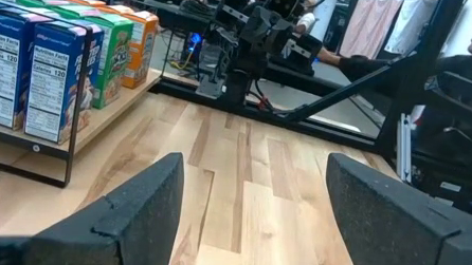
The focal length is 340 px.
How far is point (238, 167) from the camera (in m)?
0.535
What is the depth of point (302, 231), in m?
0.422
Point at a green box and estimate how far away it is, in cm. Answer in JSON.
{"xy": [114, 24], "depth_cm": 45.2}
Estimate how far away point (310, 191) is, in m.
0.524
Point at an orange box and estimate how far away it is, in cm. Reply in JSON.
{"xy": [145, 20], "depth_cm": 55.8}
